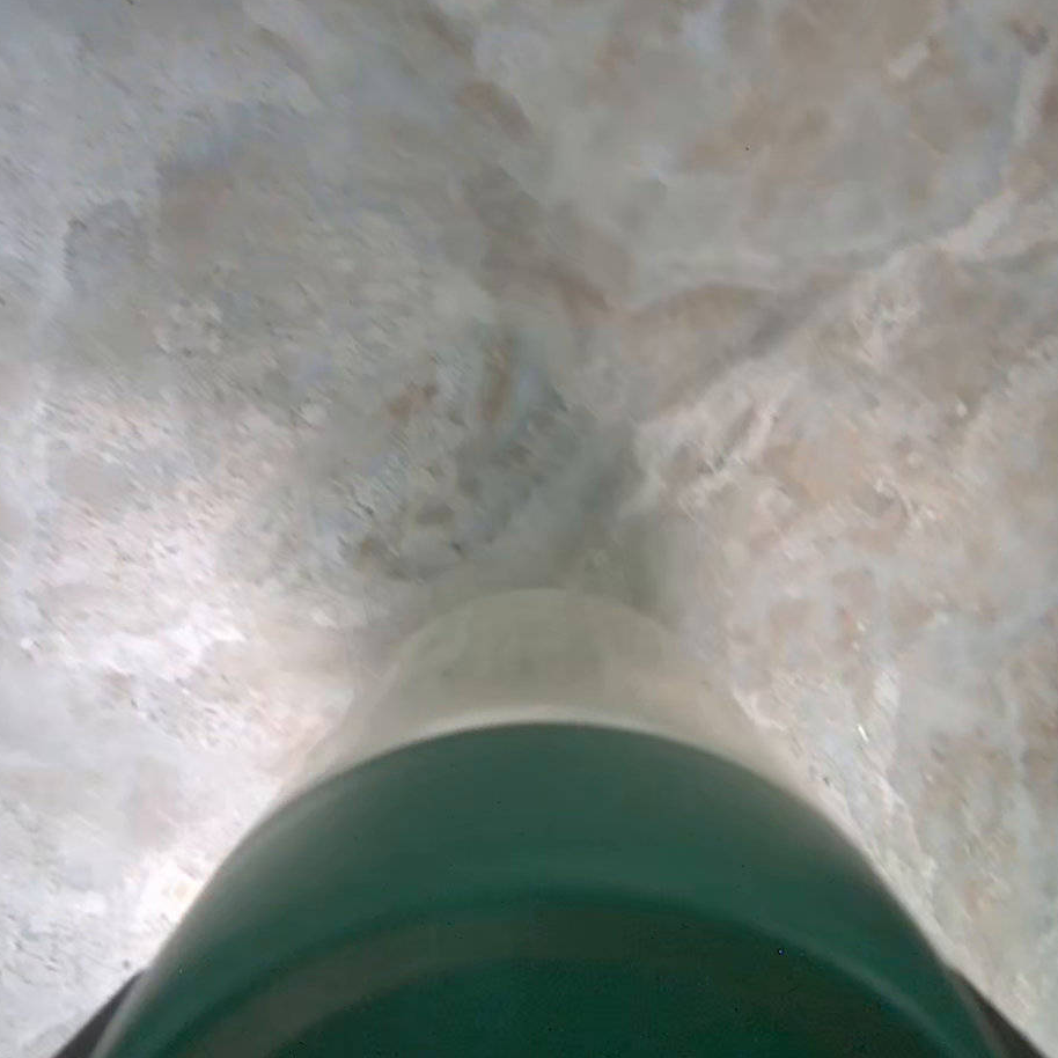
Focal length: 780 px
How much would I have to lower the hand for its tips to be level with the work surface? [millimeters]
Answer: 101 mm
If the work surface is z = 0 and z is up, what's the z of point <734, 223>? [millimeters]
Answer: 0 mm
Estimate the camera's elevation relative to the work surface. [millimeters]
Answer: 186 mm
